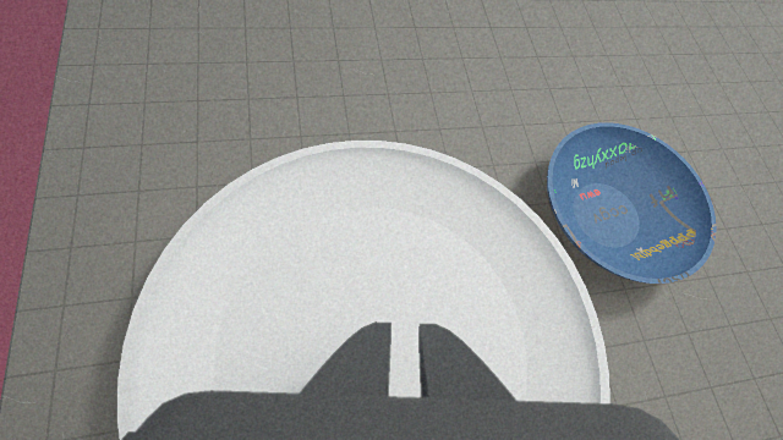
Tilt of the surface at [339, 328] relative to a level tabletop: 0°
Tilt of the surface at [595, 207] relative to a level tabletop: 0°
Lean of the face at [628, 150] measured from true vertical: 45°
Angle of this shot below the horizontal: 65°
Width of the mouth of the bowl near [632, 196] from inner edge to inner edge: 87mm
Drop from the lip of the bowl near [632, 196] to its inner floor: 22mm
